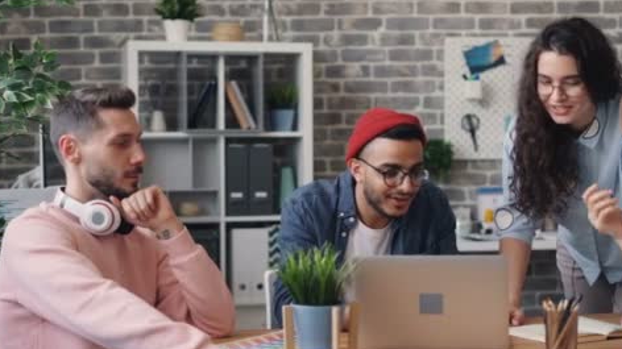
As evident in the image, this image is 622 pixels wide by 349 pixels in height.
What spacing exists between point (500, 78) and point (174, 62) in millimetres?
1705

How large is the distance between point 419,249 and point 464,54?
279cm

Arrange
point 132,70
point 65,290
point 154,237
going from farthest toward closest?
point 132,70 → point 154,237 → point 65,290

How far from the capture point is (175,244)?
8.61 ft

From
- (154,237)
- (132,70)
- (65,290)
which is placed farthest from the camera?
(132,70)

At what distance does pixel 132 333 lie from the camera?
2134 mm

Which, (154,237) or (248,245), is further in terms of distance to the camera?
(248,245)

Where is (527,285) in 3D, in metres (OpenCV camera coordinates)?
(1.16, 0.59, 5.72)

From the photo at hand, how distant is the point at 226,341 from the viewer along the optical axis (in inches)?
101

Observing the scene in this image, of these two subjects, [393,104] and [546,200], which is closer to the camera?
[546,200]

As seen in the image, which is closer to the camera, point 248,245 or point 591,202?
point 591,202

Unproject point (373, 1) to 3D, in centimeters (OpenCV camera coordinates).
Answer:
(33, -90, 560)

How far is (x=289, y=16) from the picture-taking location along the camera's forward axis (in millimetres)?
5534

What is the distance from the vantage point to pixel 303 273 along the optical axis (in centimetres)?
217

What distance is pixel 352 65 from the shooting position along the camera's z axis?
5.60 m

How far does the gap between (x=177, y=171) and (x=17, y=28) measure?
1.07m

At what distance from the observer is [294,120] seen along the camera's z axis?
5.28m

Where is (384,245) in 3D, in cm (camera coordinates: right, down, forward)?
(21, 20, 305)

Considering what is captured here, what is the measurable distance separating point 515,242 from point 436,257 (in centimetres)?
90

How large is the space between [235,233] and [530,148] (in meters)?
2.21

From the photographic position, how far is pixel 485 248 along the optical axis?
5111 mm

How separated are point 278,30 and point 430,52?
81 cm

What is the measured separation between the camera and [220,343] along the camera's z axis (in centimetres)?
255
